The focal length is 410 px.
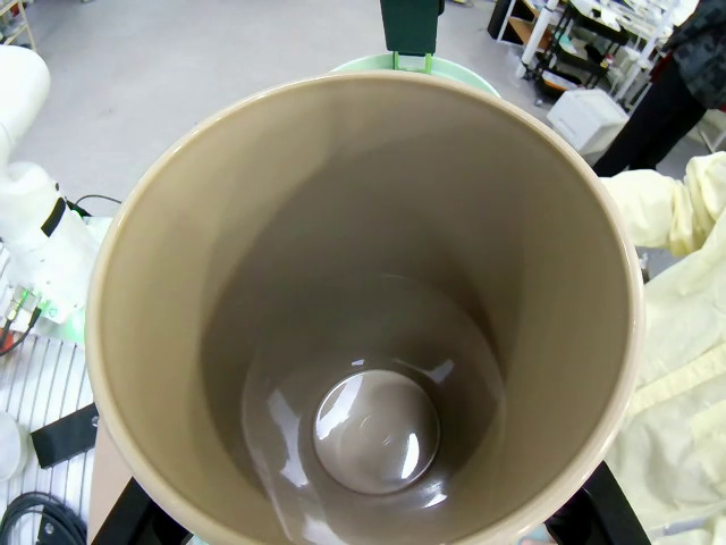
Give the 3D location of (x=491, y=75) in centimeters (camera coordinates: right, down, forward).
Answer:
(80.3, -133.4, 236.1)

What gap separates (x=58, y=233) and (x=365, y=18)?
2.739 m

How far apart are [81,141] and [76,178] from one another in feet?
0.920

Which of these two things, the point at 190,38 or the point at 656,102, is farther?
the point at 190,38

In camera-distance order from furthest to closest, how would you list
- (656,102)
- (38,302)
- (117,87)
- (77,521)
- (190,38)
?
1. (190,38)
2. (117,87)
3. (656,102)
4. (38,302)
5. (77,521)

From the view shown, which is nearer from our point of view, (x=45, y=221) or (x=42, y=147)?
(x=45, y=221)

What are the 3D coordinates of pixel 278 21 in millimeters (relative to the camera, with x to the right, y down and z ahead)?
(-603, -1756, 2352)

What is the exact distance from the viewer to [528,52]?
2269mm

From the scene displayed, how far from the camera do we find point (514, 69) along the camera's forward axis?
2.466 meters

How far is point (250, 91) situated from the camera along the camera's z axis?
6.346ft

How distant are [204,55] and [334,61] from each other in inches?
31.02

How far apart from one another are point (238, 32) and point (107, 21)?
1.264 meters

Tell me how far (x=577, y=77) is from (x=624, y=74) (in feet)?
1.258

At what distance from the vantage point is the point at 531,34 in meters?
2.352

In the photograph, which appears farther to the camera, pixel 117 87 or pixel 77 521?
pixel 117 87

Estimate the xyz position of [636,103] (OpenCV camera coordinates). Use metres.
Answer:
(1.915, -1.263, 2.299)

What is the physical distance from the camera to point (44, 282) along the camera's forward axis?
47.5 cm

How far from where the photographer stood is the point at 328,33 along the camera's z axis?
7.621ft

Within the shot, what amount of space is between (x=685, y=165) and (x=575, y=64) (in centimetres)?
125.0

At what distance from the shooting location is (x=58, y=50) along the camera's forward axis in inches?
81.01

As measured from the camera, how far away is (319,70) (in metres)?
2.094

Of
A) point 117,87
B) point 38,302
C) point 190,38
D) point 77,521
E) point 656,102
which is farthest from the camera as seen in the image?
point 190,38

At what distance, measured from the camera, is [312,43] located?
2.235 meters
